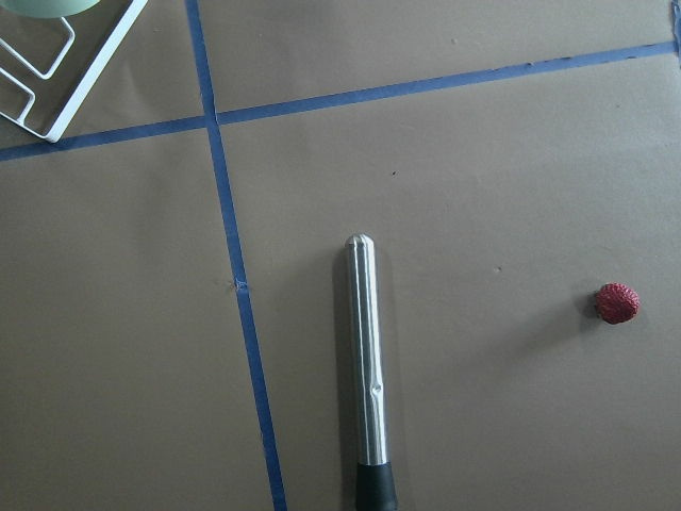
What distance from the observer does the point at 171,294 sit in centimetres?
38.7

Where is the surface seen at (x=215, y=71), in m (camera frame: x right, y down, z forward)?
(-0.101, -0.150, 0.398)

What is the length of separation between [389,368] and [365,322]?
0.045 metres

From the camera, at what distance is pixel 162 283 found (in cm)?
38.7

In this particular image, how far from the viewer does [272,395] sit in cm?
38.8

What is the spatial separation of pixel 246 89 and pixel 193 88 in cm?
4.2

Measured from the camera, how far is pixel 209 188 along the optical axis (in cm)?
39.3

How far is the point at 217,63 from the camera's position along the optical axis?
399mm

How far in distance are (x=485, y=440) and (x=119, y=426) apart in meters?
0.286

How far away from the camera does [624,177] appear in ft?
1.351

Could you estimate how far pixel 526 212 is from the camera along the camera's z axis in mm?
406

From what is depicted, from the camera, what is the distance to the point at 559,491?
39.5 centimetres

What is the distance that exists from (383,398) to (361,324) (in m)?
0.060

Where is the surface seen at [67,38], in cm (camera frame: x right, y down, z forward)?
(-21.6, -17.4, 39.0)

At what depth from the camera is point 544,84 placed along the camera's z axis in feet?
1.354

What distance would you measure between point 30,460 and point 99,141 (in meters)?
0.251

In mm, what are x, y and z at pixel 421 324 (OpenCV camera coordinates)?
(65, 53, 397)

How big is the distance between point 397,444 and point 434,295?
0.398ft
